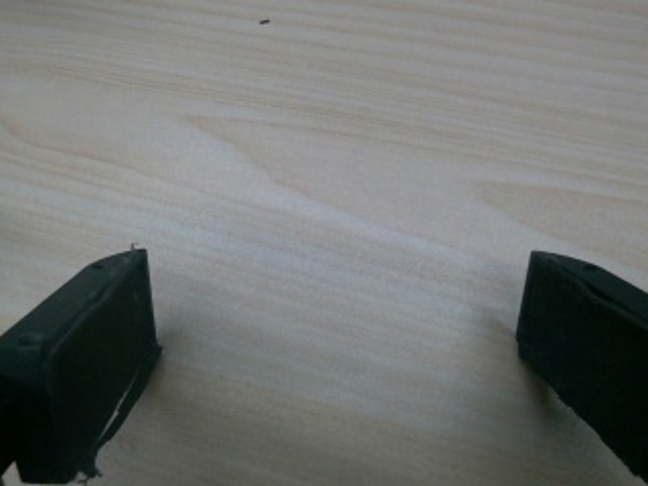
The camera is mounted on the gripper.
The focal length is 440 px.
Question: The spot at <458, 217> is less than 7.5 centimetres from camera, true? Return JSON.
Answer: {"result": false}

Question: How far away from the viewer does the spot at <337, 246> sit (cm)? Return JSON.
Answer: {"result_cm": 11.3}

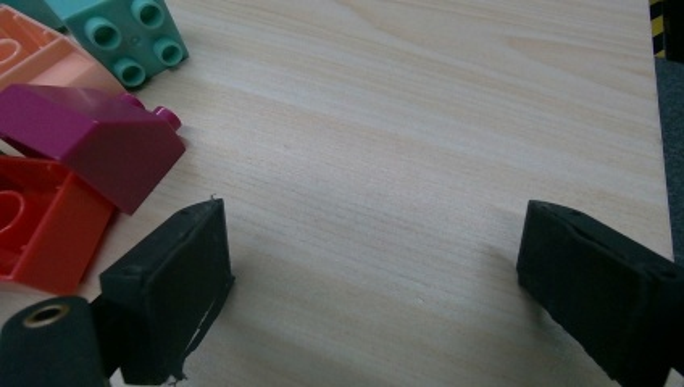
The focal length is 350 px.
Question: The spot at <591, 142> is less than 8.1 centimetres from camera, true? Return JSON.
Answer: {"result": false}

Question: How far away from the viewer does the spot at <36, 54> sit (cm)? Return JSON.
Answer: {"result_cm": 11.2}

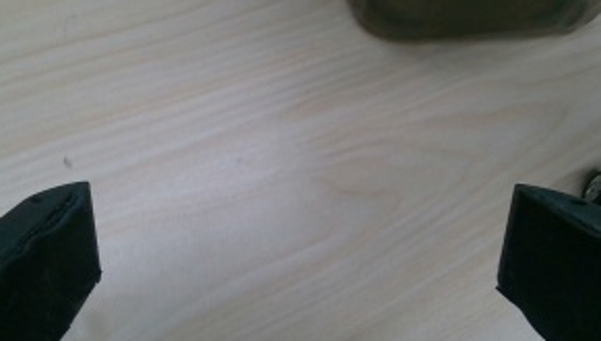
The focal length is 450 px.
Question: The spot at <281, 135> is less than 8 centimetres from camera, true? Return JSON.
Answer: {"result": false}

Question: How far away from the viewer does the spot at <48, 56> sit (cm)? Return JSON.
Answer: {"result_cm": 20.1}

